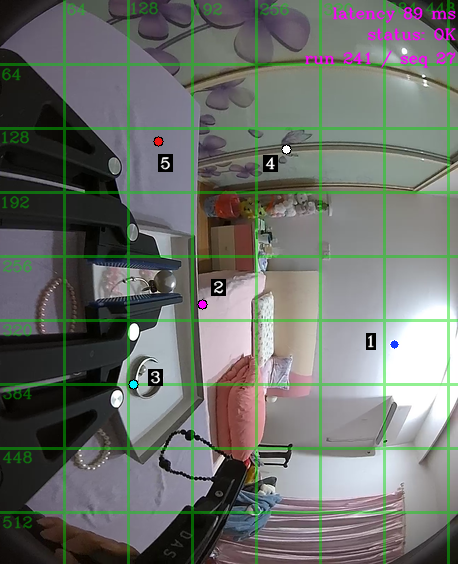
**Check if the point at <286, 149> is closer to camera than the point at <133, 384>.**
no

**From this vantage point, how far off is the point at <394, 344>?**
approx. 185.7 centimeters

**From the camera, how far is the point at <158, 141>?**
approx. 30.1 centimeters

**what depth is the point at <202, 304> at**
approx. 109.6 centimeters

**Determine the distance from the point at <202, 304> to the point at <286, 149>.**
approx. 115.8 centimeters

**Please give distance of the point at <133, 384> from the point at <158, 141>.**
approx. 38.6 centimeters

